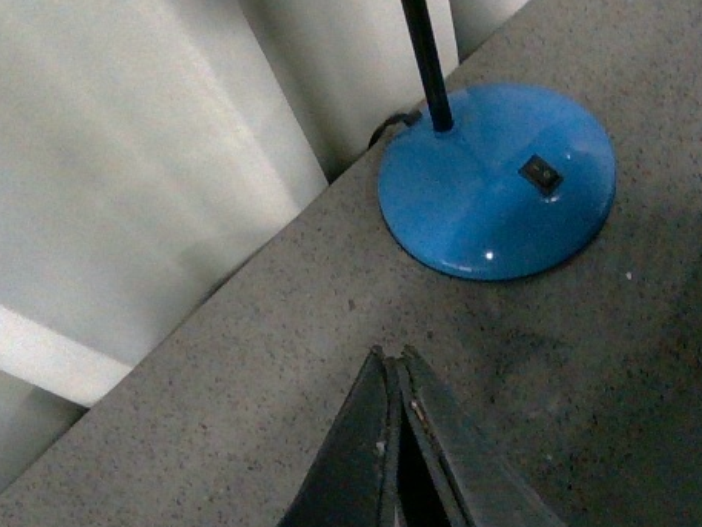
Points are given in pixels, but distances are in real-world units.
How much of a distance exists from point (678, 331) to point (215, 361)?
0.251m

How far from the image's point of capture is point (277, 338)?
36.6 cm

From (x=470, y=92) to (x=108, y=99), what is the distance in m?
0.219

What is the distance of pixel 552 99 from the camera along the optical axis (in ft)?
1.221

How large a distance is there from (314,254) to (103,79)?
0.547 feet

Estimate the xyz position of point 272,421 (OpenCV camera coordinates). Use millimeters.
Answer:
(-44, 87, 342)

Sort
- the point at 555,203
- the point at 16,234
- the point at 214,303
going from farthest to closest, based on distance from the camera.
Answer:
1. the point at 214,303
2. the point at 555,203
3. the point at 16,234

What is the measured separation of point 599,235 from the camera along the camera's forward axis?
0.342 meters

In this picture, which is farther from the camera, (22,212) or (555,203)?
(555,203)

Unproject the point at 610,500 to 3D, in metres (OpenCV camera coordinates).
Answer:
(0.115, 0.105, 0.280)

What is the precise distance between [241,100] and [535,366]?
0.203m

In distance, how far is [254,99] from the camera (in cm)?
31.9

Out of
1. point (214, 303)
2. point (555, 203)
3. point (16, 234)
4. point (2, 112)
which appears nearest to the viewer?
point (2, 112)

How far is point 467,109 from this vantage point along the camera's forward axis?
37.7cm

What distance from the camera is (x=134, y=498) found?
0.342 meters

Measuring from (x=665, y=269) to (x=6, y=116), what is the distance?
32.5 cm

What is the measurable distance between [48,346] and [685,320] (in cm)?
32.7

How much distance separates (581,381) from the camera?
1.011 feet

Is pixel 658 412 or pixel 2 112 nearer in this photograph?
pixel 2 112

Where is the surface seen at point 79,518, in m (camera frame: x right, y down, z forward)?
(-0.154, 0.144, 0.345)

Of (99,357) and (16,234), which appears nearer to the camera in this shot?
(16,234)

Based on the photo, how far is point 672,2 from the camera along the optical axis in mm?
404

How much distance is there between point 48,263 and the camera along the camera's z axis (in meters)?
0.298
